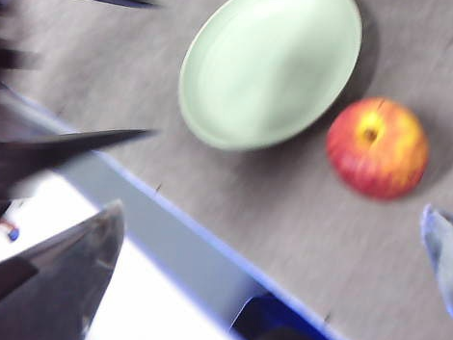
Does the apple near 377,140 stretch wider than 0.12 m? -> no
